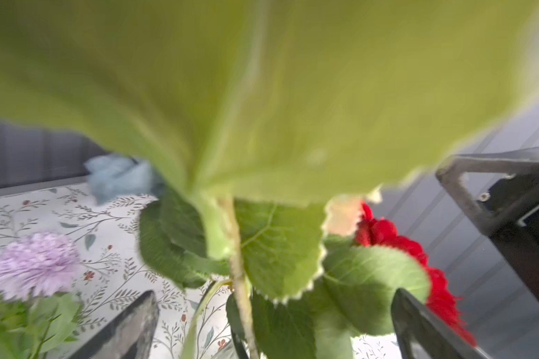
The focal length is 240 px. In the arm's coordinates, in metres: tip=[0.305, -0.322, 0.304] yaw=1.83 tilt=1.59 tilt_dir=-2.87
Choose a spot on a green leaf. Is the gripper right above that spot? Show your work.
Green leaf: at (365, 272)
Going straight down, the gripper lands at: (271, 304)
Gap right in the picture ≈ 0.034 m
Gap up in the picture ≈ 0.008 m
Picture right, in the arm's axes = (cos(yaw), sin(yaw)) = (cos(1.83), sin(1.83)) = (-0.256, 0.967)
Picture up, in the arm's axes = (-sin(yaw), cos(yaw)) = (-0.967, -0.256)
Move = gap right × picture right + gap up × picture up = 0.034 × (-0.256, 0.967) + 0.008 × (-0.967, -0.256) = (-0.016, 0.031) m
New position = tip + move = (0.305, -0.322) + (-0.016, 0.031) = (0.289, -0.291) m
Length of the move = √((-0.016)² + 0.031²) = 0.035 m
Lined up (within 0.02 m)? 0.035 ≥ 0.02, so no
